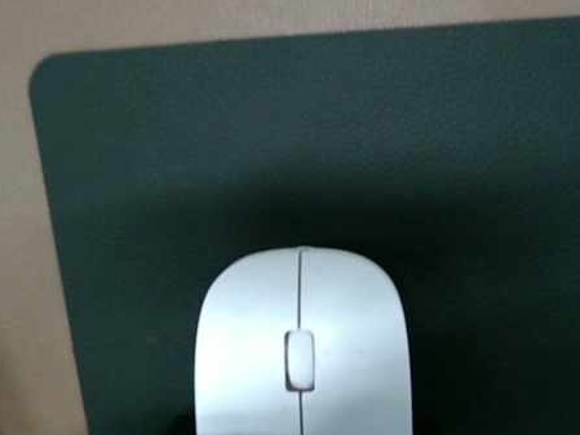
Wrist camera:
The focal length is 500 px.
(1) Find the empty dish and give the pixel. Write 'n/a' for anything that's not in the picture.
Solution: n/a
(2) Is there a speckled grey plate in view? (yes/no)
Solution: no
(3) Can the camera see the small white oval mouse right now? (yes/no)
Solution: yes
